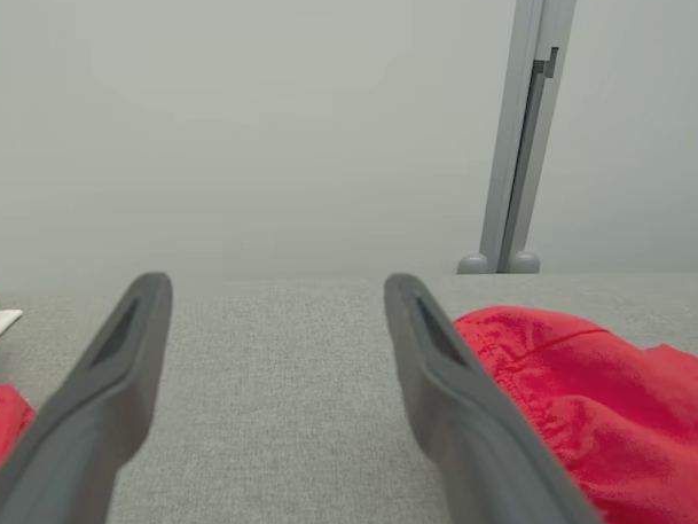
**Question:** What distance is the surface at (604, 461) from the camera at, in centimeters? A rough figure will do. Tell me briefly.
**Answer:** The distance from the camera to the surface at (604, 461) is 19 cm.

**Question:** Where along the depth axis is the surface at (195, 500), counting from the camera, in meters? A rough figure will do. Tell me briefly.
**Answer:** The range from the camera to the surface at (195, 500) is 0.24 m.

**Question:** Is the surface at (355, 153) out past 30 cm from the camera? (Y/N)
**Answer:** Y

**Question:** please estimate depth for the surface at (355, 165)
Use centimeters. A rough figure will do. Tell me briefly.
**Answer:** The distance between the lens and the surface at (355, 165) is 69 cm.

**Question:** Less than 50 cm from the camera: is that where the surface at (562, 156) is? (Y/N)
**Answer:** N

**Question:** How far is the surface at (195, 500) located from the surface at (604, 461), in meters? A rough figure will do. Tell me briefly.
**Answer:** As the crow flies, the surface at (195, 500) to the surface at (604, 461) is 0.16 m.

